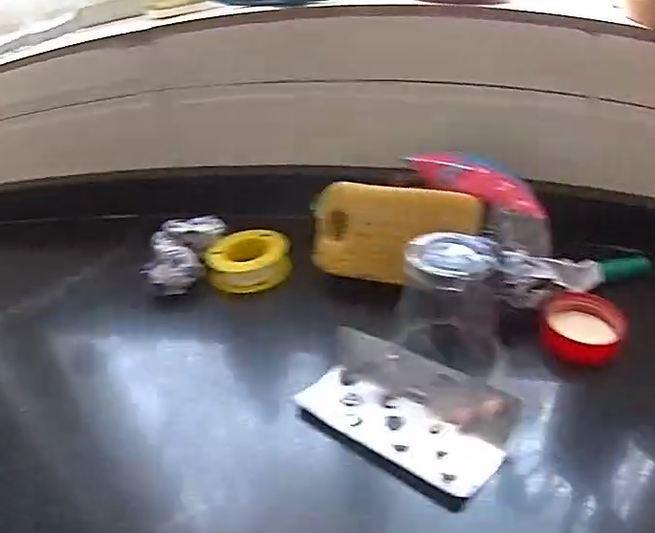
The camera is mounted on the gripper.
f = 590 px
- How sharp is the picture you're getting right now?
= Somewhat blurry
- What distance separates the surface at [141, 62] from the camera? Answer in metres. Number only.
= 0.464
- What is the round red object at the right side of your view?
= Lid
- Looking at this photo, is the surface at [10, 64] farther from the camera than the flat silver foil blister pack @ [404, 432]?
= Yes
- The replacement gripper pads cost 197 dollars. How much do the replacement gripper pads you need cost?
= They cost 197 dollars.
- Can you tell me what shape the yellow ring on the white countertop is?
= The yellow ring is round, but the countertop is black, not white.
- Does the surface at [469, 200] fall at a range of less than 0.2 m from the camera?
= No
